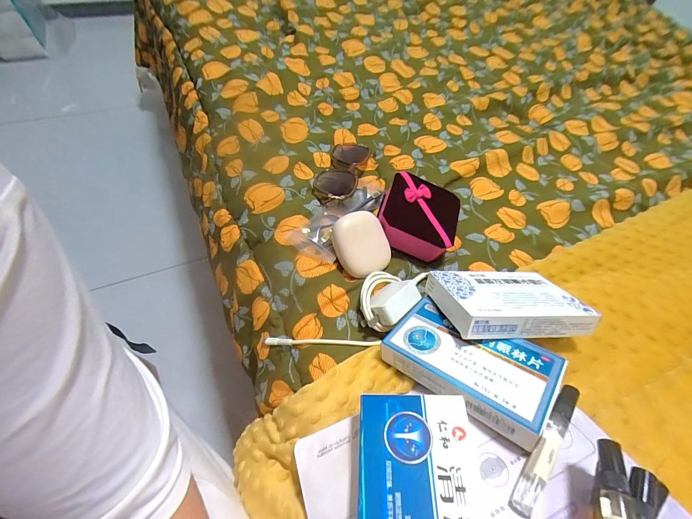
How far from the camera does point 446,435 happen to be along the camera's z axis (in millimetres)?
223

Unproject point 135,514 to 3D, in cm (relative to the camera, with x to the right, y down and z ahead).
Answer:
(-12.1, 14.7, 17.6)

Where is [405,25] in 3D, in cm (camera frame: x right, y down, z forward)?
(14.9, -58.8, 76.9)

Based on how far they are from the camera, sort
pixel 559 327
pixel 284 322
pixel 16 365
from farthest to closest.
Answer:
pixel 284 322, pixel 559 327, pixel 16 365

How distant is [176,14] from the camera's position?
637 mm

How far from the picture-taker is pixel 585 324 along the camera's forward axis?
283mm

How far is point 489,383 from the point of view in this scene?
0.25 m

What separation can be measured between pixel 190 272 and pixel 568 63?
1096mm

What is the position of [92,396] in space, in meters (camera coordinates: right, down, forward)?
(-0.129, 0.069, 0.156)

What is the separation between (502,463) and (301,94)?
59.6cm

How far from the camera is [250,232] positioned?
0.40 m

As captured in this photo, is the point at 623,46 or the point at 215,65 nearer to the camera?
the point at 215,65

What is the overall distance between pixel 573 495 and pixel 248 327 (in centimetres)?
35.3

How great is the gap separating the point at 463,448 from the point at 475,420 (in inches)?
1.66

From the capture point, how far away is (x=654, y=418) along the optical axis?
0.24 metres

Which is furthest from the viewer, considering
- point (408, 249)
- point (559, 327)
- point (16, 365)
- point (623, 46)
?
point (623, 46)

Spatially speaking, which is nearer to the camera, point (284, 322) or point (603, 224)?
point (284, 322)

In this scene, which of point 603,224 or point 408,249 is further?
point 603,224

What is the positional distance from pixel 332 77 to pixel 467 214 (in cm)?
39.9

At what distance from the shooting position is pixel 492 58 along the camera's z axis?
2.290 feet

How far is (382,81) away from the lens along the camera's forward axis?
1.936 ft

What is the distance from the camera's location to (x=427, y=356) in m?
0.27

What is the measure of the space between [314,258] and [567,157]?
0.48 metres
